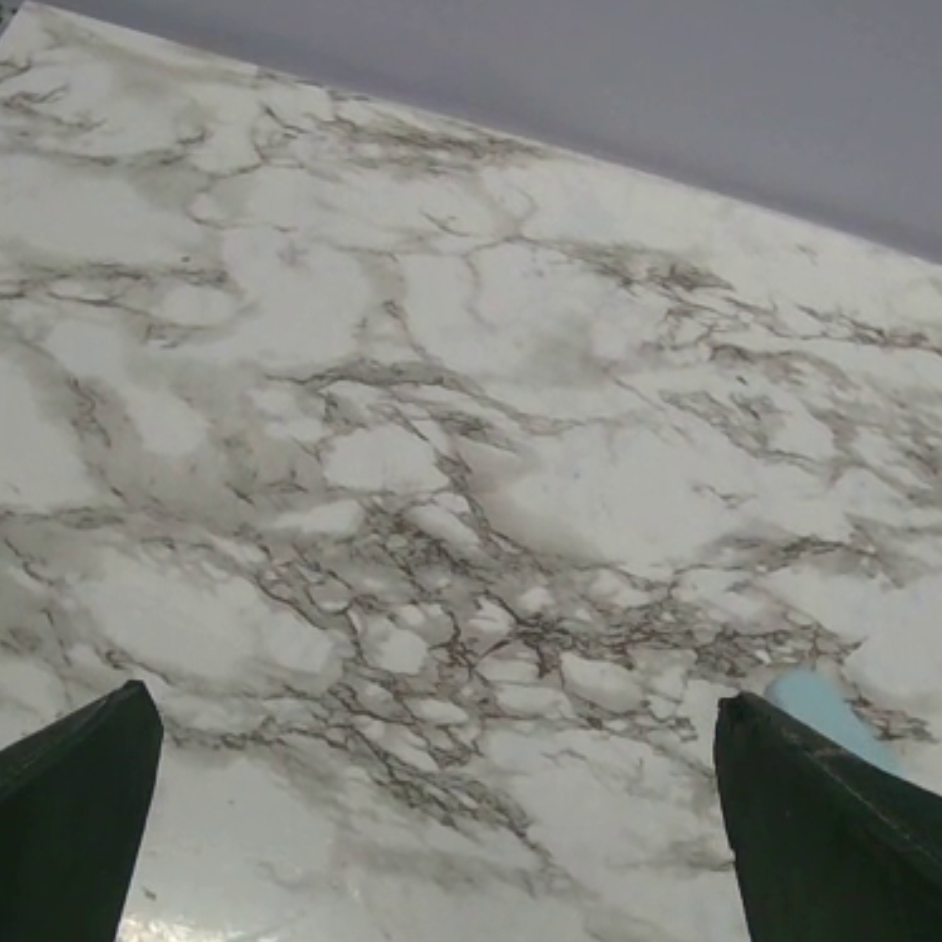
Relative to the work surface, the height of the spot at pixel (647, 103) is 3.6 centimeters.
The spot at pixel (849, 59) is 9.6 centimeters above the work surface.
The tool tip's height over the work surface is 25.6 centimeters.
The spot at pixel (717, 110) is 4.5 centimeters above the work surface.
